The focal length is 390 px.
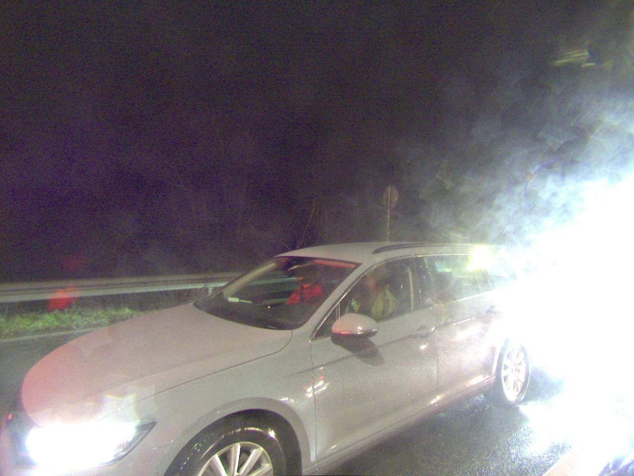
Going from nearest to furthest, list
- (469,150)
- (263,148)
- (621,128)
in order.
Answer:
(263,148)
(469,150)
(621,128)

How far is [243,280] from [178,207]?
49.1 ft

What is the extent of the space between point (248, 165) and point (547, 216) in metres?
23.6

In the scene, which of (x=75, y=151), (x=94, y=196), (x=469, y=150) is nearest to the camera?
(x=94, y=196)

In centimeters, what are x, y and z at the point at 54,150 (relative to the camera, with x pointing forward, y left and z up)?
(1316, 858, 276)

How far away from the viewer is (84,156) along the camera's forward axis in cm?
1423

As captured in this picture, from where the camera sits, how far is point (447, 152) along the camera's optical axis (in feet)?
90.8

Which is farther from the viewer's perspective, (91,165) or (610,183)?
(610,183)

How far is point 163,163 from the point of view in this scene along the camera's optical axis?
1601cm

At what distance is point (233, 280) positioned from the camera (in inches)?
139

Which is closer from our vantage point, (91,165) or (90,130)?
(90,130)

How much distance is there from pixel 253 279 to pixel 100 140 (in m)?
14.1

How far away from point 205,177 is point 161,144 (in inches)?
105

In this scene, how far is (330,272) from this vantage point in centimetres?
339

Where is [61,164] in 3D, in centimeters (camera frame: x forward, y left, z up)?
(1344, 853, 235)

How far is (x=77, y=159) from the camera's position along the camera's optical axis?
14.0m

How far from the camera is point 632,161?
34.1 meters

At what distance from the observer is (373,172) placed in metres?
23.2

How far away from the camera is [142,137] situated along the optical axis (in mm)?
14853

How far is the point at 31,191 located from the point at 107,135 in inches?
2916

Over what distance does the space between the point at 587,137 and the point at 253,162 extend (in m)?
55.2

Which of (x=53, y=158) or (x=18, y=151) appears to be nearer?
(x=53, y=158)

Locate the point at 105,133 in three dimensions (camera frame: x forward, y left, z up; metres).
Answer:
(14.41, 7.61, 3.63)
